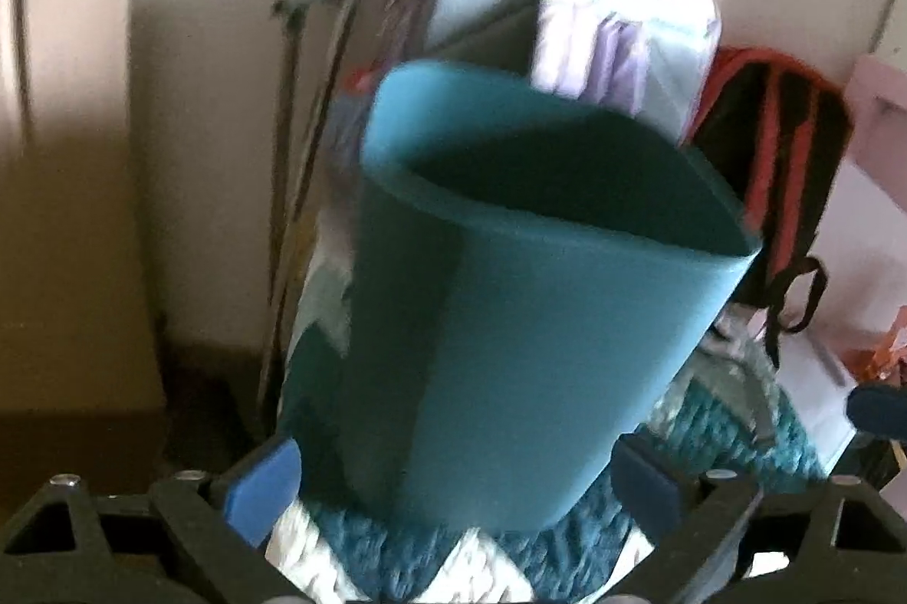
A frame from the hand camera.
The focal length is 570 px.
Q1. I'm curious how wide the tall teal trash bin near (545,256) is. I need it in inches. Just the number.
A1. 7.7

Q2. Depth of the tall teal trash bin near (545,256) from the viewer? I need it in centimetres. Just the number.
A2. 24.5

